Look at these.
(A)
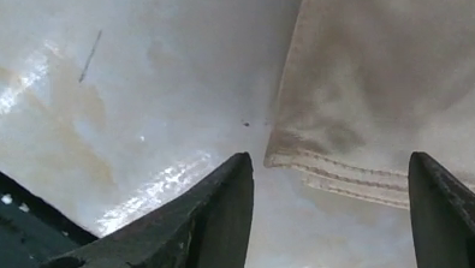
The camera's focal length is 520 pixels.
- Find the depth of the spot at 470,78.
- 14.2 cm
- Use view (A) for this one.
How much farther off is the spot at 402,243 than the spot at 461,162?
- 2.6 cm
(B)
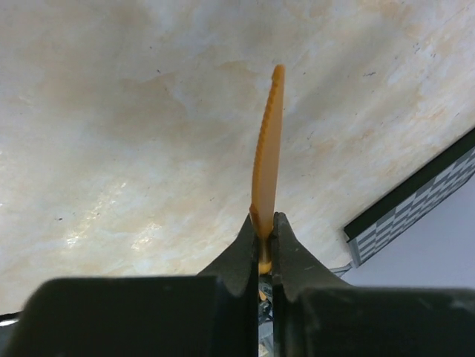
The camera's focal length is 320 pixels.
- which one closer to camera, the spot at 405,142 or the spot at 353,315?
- the spot at 353,315
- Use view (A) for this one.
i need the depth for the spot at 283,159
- 17.1 cm
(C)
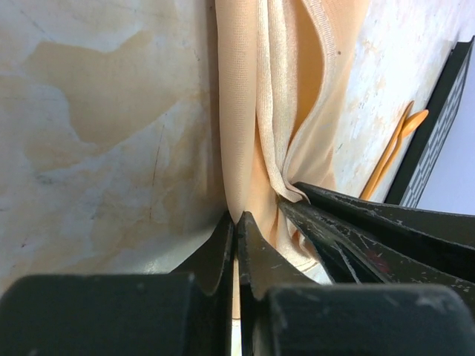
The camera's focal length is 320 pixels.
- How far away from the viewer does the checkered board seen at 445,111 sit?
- 50.9 cm
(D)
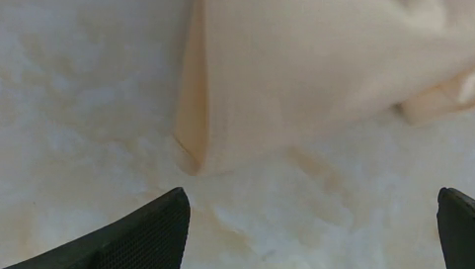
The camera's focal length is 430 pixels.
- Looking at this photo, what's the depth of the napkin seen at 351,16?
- 20.1 cm
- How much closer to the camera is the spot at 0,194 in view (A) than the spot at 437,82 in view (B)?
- 4.9 cm
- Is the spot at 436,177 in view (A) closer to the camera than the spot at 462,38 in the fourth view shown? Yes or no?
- yes
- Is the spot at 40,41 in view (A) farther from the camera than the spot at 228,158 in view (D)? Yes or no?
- no
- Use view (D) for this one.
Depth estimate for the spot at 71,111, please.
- 18.9 cm
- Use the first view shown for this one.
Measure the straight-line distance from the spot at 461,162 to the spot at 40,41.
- 13.2 cm
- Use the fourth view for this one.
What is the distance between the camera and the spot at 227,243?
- 20.2 cm
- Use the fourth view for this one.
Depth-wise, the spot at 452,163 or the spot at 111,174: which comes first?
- the spot at 111,174
